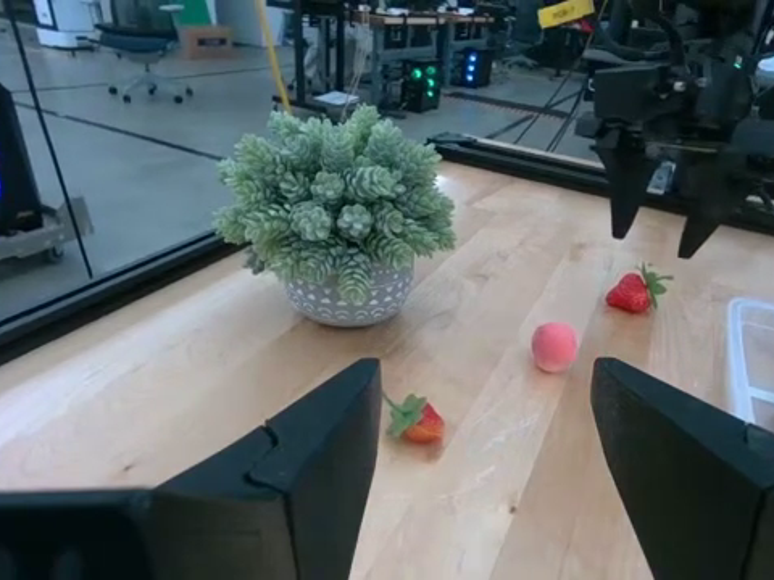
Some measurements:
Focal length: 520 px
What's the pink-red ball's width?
about 28 mm
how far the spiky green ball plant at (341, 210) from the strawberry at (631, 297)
about 251 mm
